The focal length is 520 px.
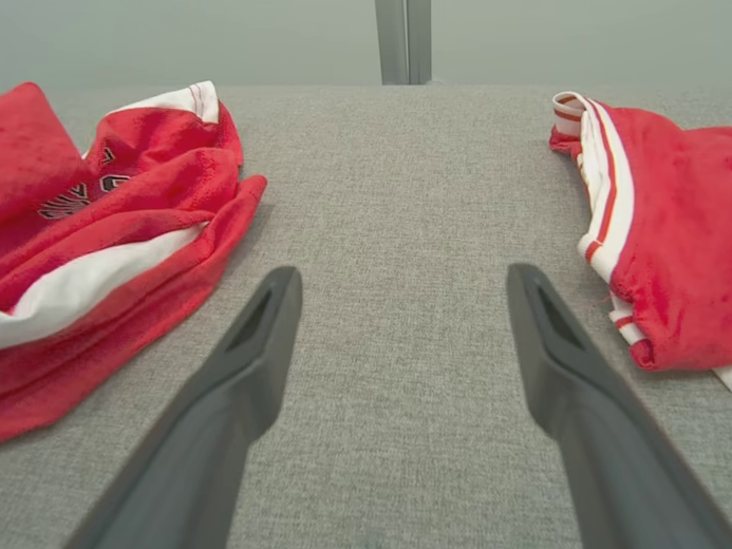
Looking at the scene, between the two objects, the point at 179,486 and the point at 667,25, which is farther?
the point at 667,25

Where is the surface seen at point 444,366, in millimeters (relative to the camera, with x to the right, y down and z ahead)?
(28, 33, 187)

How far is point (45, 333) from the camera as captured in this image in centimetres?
17.6

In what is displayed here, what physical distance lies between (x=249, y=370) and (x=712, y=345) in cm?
15.7

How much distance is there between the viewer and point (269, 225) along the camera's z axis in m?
0.249

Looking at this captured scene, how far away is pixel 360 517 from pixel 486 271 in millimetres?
107

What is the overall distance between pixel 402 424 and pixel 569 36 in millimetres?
576

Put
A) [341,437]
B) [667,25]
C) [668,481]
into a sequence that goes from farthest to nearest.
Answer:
[667,25] > [341,437] > [668,481]

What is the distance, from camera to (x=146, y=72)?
2.236 feet

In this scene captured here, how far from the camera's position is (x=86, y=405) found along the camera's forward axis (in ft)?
0.620

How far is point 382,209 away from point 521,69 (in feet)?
1.549

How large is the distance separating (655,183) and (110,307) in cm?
23.1

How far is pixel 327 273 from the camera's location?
0.728 feet

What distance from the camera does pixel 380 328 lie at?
0.200 meters

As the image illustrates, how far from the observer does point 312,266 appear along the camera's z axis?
0.743ft

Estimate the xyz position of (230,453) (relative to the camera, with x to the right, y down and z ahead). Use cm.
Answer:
(-1.9, 2.5, 7.5)

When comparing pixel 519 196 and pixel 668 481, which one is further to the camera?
pixel 519 196

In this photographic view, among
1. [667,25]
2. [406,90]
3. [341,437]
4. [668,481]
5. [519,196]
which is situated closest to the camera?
[668,481]

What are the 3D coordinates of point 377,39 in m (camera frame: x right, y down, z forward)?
(0.015, -0.287, 0.612)

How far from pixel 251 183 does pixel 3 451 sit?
5.52 inches

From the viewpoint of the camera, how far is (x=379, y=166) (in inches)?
11.08

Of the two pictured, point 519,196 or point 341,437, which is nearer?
point 341,437

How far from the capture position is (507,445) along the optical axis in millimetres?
167
